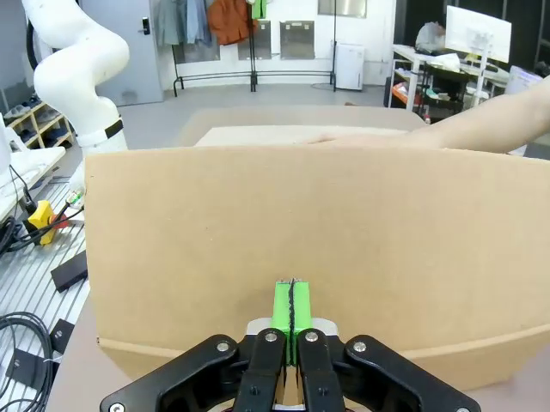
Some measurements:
(1) Depth-wise, the surface at 42,141 or the surface at 124,324: which comes first?
Solution: The surface at 124,324.
(2) In this photo, does the surface at 145,91 lie less than 6.9 m from the point the shot was taken from?
Solution: Yes.
(3) Find the distance between the surface at 247,74 and the camera.
Solution: About 3.74 m.
(4) the depth at the surface at 479,66?
Solution: About 2.44 m.
(5) Calculate the distance from the surface at 42,141 to the surface at 137,111.
Solution: About 1.21 m.
(6) Between the surface at 137,111 and the surface at 50,173, which is nearer the lens?
Solution: The surface at 50,173.
